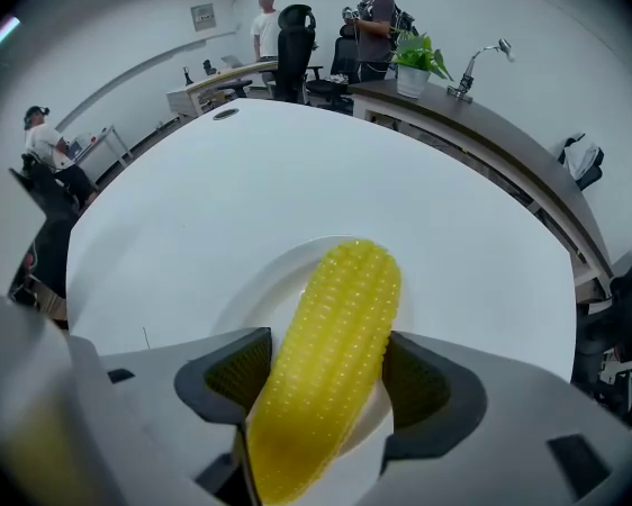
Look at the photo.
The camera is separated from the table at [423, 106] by 37.3 centimeters.
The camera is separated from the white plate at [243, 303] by 14.0 centimeters.
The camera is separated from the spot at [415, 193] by 18.6 centimeters.
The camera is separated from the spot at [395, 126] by 156.4 centimeters.
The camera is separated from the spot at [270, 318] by 13.1 centimeters.
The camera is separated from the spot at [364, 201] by 18.3 centimeters.
